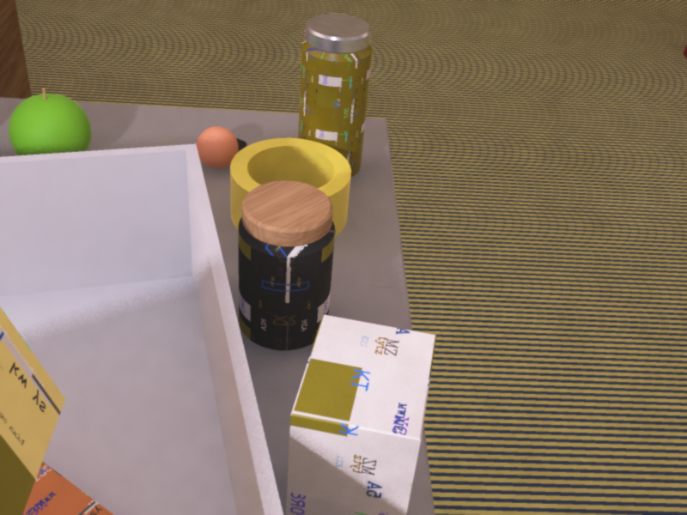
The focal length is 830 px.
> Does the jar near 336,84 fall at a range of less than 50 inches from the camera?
Yes.
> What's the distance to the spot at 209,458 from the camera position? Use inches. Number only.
20.8
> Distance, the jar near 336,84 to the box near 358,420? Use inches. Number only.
15.7
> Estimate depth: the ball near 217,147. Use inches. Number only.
30.6
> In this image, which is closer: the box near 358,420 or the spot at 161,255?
box near 358,420
